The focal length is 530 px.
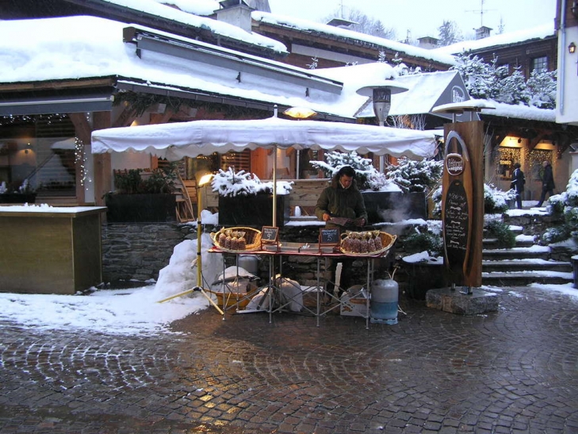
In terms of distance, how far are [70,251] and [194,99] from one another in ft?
13.6

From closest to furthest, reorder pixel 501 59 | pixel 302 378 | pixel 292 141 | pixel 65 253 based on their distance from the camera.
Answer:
pixel 302 378
pixel 292 141
pixel 65 253
pixel 501 59

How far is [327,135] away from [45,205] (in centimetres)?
478

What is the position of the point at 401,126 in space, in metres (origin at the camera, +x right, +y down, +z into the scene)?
(3.27, -2.62, 15.25)

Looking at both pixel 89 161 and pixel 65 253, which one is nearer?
pixel 65 253

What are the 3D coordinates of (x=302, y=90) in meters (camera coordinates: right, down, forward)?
(0.38, -3.61, 14.93)

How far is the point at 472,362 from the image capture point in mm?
4936

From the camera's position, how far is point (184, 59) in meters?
11.8

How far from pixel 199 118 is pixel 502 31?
39253 millimetres

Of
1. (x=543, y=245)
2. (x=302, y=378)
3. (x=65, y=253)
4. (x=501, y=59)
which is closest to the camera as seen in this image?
(x=302, y=378)

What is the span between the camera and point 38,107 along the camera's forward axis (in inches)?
362

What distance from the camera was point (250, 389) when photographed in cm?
429

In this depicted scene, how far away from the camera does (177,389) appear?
426cm

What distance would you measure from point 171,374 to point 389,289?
9.07ft

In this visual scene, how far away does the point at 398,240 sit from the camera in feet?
26.8

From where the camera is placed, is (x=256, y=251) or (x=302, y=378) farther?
(x=256, y=251)

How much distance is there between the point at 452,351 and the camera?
5.25m

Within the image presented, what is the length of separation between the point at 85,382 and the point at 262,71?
10.6 m

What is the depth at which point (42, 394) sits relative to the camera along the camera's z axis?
417cm

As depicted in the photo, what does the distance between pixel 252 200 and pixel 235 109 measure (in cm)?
365

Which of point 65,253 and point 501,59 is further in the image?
point 501,59

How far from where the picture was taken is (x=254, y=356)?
16.7 feet

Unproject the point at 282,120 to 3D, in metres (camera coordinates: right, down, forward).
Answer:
(-0.08, -1.19, 6.50)
